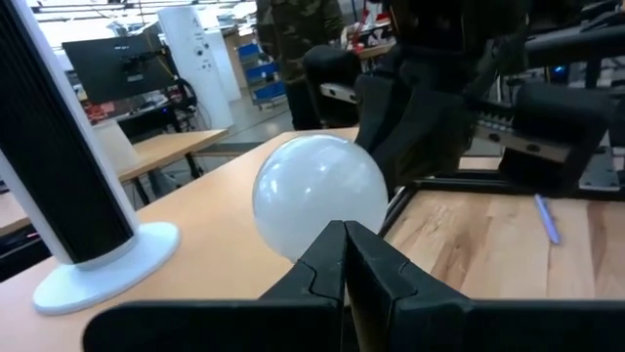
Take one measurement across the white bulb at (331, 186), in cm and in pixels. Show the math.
Actual size ≈ 5.9 cm
Endpoints: (254, 214), (379, 170)
Size in pixels = sqrt((379 - 254)^2 + (214 - 170)^2) = 133 px
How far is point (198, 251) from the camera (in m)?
0.669
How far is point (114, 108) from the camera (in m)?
2.289
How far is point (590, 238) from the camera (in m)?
0.451
